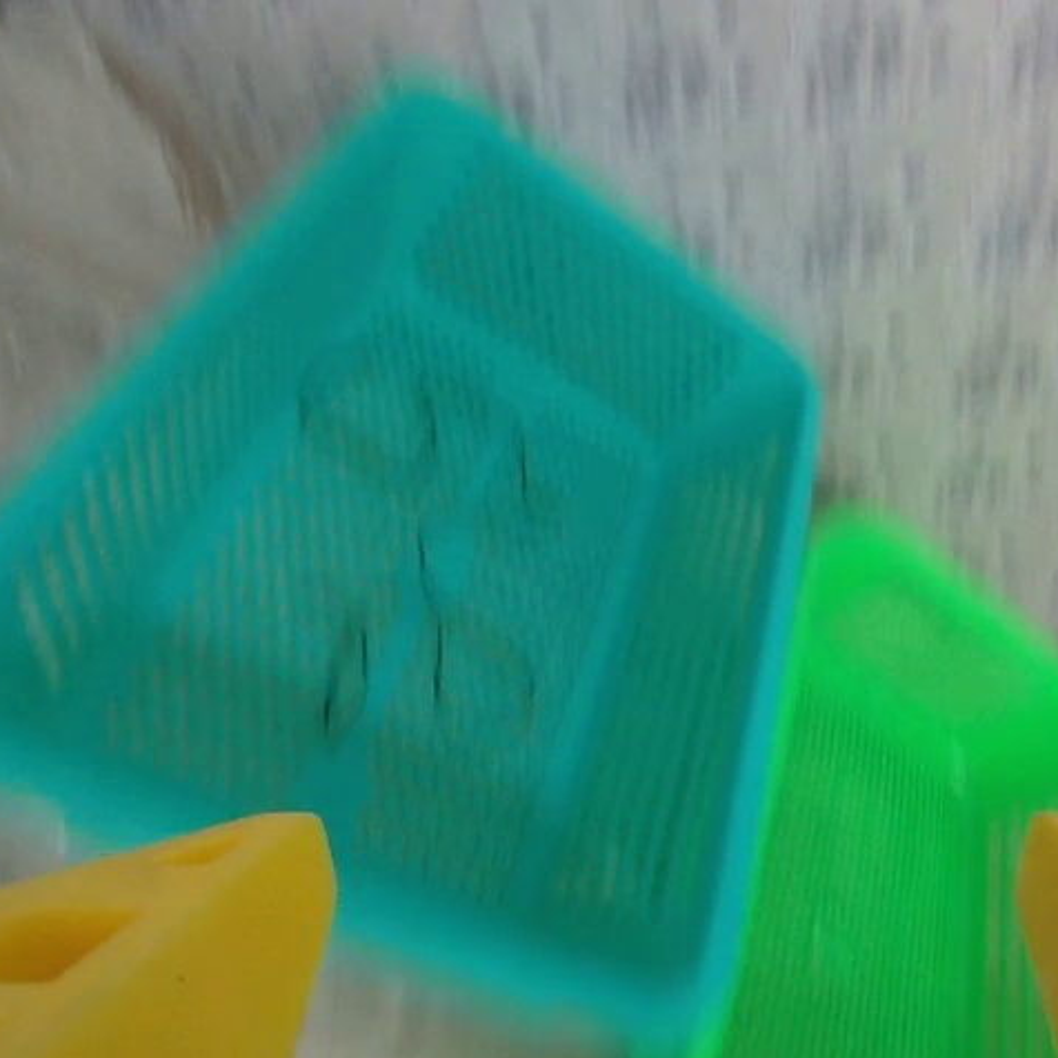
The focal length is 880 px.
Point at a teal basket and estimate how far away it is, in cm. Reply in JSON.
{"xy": [416, 554], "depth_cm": 40.9}
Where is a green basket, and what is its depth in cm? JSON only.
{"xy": [941, 723], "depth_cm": 55.2}
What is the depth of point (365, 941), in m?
0.236
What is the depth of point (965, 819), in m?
0.543
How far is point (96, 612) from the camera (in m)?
0.302
